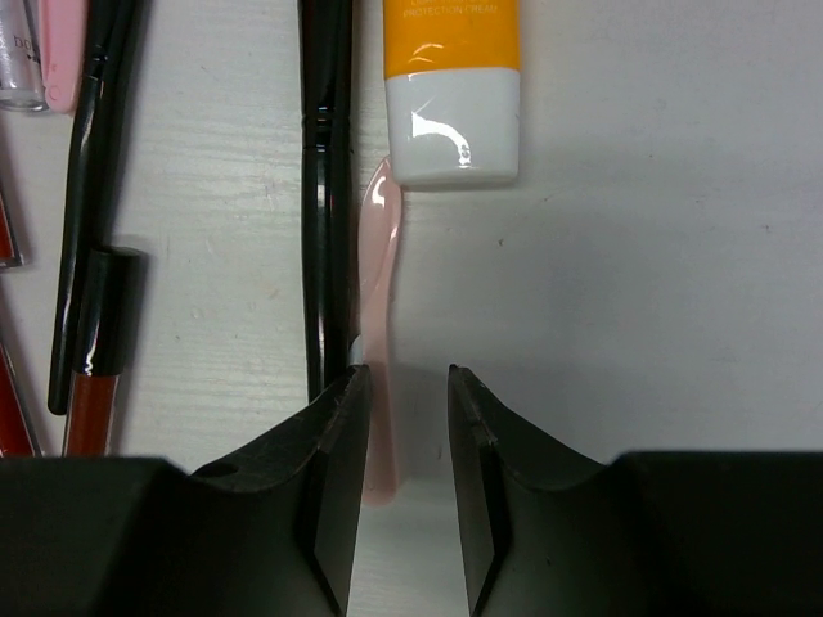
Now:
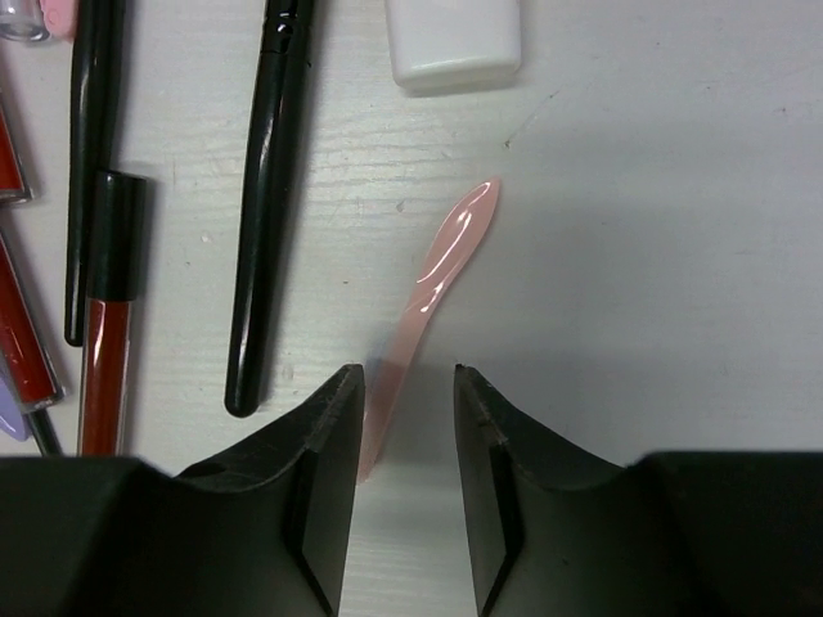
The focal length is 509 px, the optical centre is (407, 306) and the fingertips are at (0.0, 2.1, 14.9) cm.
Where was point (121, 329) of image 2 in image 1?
[106, 403]
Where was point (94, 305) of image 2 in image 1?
[80, 379]
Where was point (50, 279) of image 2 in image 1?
[36, 344]
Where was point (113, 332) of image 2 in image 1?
[98, 405]
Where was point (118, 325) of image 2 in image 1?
[103, 399]
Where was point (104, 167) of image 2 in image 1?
[98, 242]
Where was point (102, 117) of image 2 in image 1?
[98, 193]
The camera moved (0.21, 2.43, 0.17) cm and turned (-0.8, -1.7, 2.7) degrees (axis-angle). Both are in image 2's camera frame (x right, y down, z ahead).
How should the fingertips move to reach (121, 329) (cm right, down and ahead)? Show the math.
Match in image 1: (106, 403)
Lens distortion: small
Corrected for the turn = (106, 403) rotated by (0.8, 1.7, -2.7) degrees = (131, 408)
Parallax in y = 408 - 329 = 79 px
Pixels from centre = 408 - 306 = 102 px
Depth = (focal length * move down - pixels from centre * move ahead) / parallax = (509 * 2.43 - 102 * 0.17) / 79 = (1236.87 - 17.34) / 79 = 1219.53 / 79 = 15.4 cm
Right of the camera = (x - centre x) * depth / focal length = (121 - 407) * 15.4 / 509 = -8.7 cm
Down from the camera = (y - centre y) * depth / focal length = (329 - 306) * 15.4 / 509 = 0.7 cm
Offset = (right, down, depth) - fingertips = (-8.7, 0.7, 15.4) - (0.0, 2.1, 14.9) = (-8.7, -1.4, 0.5) cm
Would closing now pinch that exact spot? no
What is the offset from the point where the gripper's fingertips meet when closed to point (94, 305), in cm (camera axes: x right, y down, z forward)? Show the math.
Match in image 1: (80, 379)
Lens distortion: small
Corrected for the turn = (80, 379) rotated by (0.8, 1.7, -2.7) degrees = (105, 385)
Parallax in y = 385 - 305 = 80 px
Pixels from centre = 385 - 306 = 79 px
Depth = (focal length * move down - pixels from centre * move ahead) / parallax = (509 * 2.43 - 79 * 0.17) / 80 = (1236.87 - 13.43) / 80 = 1223.44 / 80 = 15.3 cm
Right of the camera = (x - centre x) * depth / focal length = (94 - 407) * 15.3 / 509 = -9.4 cm
Down from the camera = (y - centre y) * depth / focal length = (305 - 306) * 15.3 / 509 = 0.0 cm
Offset = (right, down, depth) - fingertips = (-9.4, 0.0, 15.3) - (0.0, 2.1, 14.9) = (-9.4, -2.1, 0.4) cm
Would closing now pinch that exact spot? no
